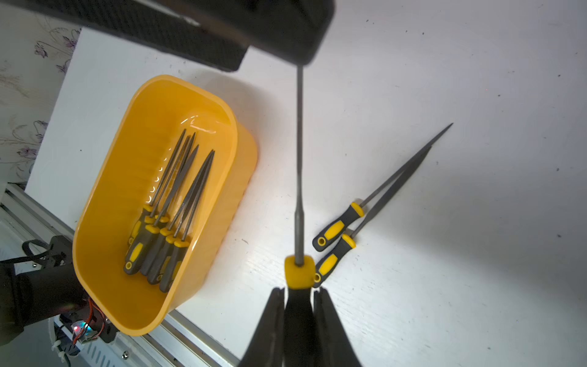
What's the camera-distance offset of the point at x=54, y=338 beyond the point at x=304, y=328 in centimetres? Digits only.
=> 26.1
Depth-wise, which is further back, the point at x=285, y=130 or the point at x=395, y=159?
=> point at x=285, y=130
Of the point at x=109, y=322 and the point at x=349, y=107, which lies nearer to the camera?
=> point at x=349, y=107
The point at x=178, y=261 — depth in centimetres? Digits only.
=> 26.1
How far is it from the point at x=285, y=130 over to the point at x=349, y=107 in centimetres? Digits only.
=> 7.8
dist the point at x=395, y=159 to the point at x=109, y=322 in centimetres? Digits only.
=> 42.1
